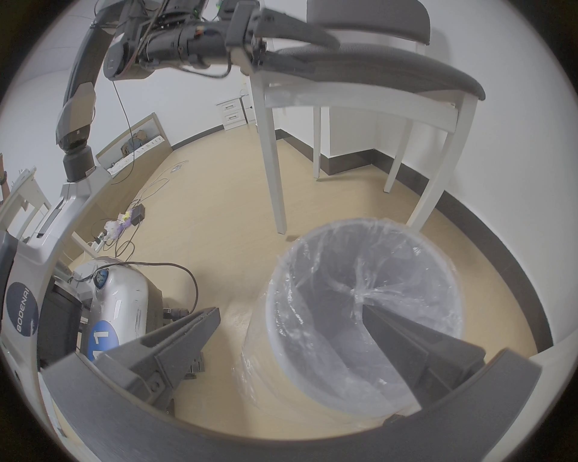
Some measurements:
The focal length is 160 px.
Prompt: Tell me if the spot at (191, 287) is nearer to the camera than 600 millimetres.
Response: yes

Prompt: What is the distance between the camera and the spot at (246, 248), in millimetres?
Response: about 523 millimetres

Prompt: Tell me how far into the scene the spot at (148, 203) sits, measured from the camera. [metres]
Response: about 0.953 metres

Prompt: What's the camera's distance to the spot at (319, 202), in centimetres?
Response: about 62.5 centimetres

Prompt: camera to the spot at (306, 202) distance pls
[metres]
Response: about 0.635 metres

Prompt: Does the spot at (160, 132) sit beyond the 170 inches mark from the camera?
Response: no

